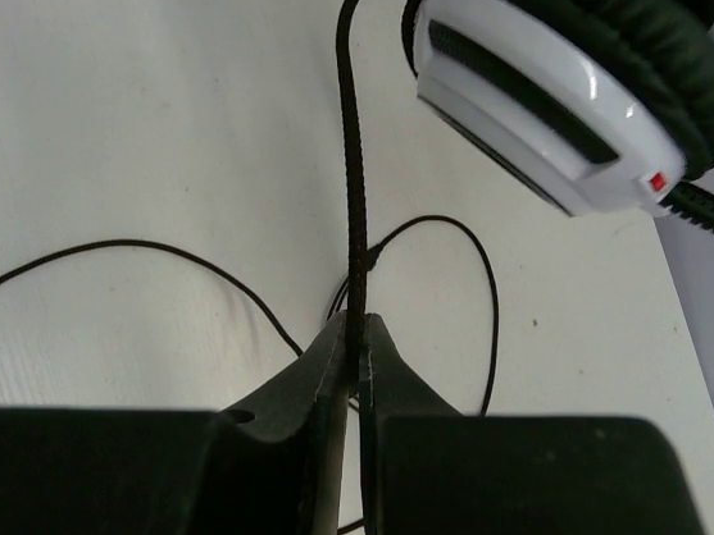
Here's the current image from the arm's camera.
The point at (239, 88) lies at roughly 0.407 meters from the camera.
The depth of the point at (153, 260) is 0.363 meters.
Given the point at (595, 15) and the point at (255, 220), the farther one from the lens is the point at (255, 220).
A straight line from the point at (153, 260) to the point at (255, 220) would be 0.080 meters long.
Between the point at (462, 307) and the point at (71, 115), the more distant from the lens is the point at (462, 307).
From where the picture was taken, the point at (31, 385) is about 0.324 meters away.
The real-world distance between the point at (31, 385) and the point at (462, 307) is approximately 0.329 meters.
